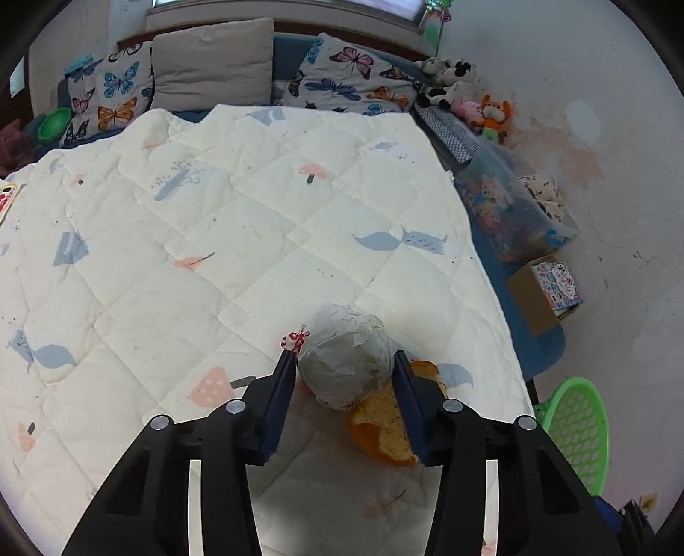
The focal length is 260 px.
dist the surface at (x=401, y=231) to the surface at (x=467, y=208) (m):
0.799
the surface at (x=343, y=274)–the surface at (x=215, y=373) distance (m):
0.108
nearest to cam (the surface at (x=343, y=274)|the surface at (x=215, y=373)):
surface at (x=215, y=373)
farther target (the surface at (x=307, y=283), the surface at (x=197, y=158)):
surface at (x=197, y=158)
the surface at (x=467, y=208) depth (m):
0.860
